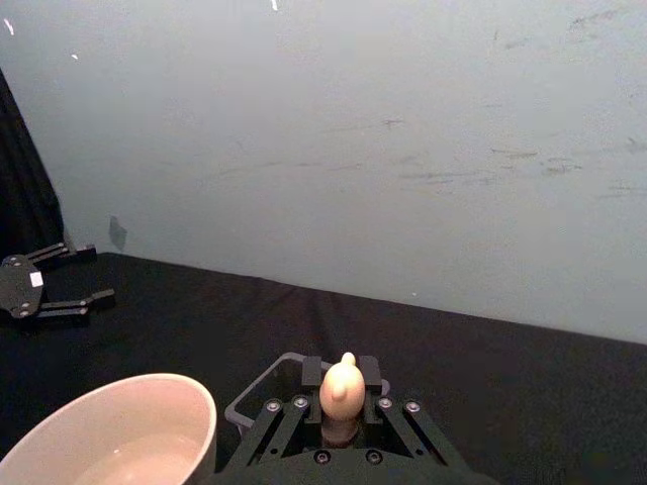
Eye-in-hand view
1. Compared with the surface at 248,118, is the knob at pixel 341,389 closer to the camera? Yes or no?
yes
2. What's the distance from my viewpoint to the surface at 194,285? I need it in centimetres. Tell me briefly.
Roughly 62.5 cm.
3. What is the true 3D distance from the surface at 150,403 to the knob at pixel 341,389? I need it in centimetres. Tell me briefly.
Around 22.9 cm, point to point.
4. As seen in the photo, which lies farther from the camera: the surface at 150,403 or the surface at 154,277? Answer in a sentence.
It's the surface at 154,277.
5. Where along the depth axis is the surface at 328,228, counting from the camera? I need it in centimetres. Answer in a sentence.
The depth is 52.4 cm.
6. Looking at this photo, would you say the surface at 535,392 is nearer to the camera than the surface at 259,440? Yes or no?
no
